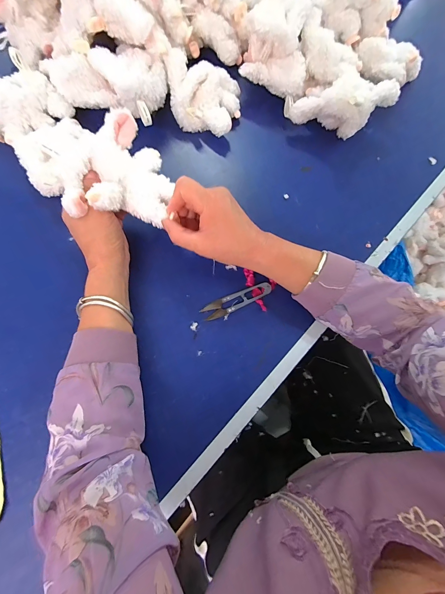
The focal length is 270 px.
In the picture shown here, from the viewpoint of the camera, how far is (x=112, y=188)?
11.81 inches

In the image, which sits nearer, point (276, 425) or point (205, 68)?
point (205, 68)

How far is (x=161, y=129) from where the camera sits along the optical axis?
43.5cm

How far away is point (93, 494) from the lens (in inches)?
9.04

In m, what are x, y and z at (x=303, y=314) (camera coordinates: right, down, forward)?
(0.113, 0.024, 0.373)

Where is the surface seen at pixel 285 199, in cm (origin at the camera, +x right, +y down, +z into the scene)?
(9.7, -15.2, 41.6)

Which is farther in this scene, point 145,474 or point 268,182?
point 268,182

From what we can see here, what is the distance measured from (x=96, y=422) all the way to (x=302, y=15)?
58.9 centimetres

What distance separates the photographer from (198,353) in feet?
1.189

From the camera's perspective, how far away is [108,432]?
0.279 metres

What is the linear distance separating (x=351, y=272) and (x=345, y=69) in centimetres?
33.0

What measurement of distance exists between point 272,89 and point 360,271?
33.0cm

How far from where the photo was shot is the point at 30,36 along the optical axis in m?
0.418

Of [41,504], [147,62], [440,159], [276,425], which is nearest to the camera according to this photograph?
[41,504]

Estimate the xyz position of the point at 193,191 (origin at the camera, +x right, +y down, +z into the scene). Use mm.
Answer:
(-31, -112, 285)

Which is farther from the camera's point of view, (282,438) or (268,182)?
(282,438)

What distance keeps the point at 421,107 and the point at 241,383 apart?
565 millimetres

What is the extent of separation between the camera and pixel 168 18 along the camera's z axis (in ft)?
1.234

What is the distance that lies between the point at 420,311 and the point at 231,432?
0.891ft

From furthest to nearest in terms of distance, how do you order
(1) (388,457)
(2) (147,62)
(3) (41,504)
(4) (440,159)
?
(4) (440,159) > (2) (147,62) > (1) (388,457) > (3) (41,504)

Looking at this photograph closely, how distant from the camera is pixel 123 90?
378 mm

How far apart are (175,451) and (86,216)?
306mm

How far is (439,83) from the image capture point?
46.4 centimetres
